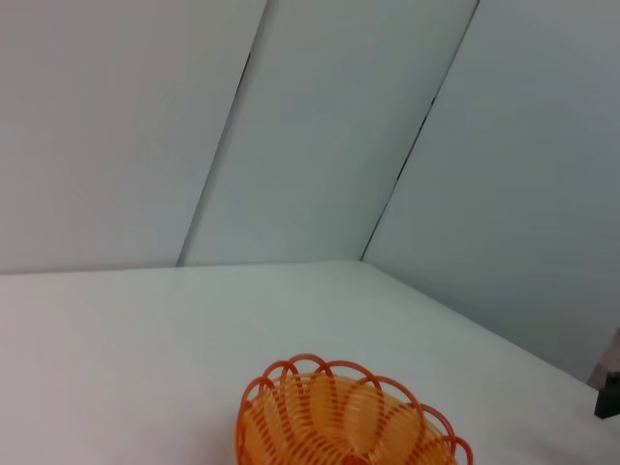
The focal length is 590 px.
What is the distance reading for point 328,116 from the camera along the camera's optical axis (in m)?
0.67

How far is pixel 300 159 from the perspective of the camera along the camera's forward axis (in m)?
0.67

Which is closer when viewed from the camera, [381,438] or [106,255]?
[381,438]

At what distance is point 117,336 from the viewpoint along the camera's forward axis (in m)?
0.42

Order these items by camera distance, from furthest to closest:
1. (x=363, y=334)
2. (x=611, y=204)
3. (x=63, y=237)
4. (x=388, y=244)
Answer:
(x=388, y=244)
(x=611, y=204)
(x=363, y=334)
(x=63, y=237)

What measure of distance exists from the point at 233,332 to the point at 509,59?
0.57 m

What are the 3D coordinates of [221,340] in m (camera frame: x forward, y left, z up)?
(0.475, 0.066, -0.085)

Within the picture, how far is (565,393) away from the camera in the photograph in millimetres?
699

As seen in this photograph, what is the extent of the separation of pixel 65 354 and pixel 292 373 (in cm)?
14.3

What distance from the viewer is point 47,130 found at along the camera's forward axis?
413 mm

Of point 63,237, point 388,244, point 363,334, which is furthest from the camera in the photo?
point 388,244

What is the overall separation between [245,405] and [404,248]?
2.064 ft

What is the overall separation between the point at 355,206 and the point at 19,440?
597mm

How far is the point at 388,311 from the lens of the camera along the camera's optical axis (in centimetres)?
73.3

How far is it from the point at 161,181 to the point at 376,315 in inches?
12.32

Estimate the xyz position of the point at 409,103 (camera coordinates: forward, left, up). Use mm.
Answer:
(807, -144, 181)

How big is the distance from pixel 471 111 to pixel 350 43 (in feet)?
0.94

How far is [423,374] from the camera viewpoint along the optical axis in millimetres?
578

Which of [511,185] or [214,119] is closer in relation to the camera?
[214,119]

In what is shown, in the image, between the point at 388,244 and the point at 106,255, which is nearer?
the point at 106,255

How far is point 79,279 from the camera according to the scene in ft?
1.58

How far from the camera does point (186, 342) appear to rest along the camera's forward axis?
1.477 feet

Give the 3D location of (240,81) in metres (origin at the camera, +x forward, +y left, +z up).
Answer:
(0.535, 0.057, 0.139)
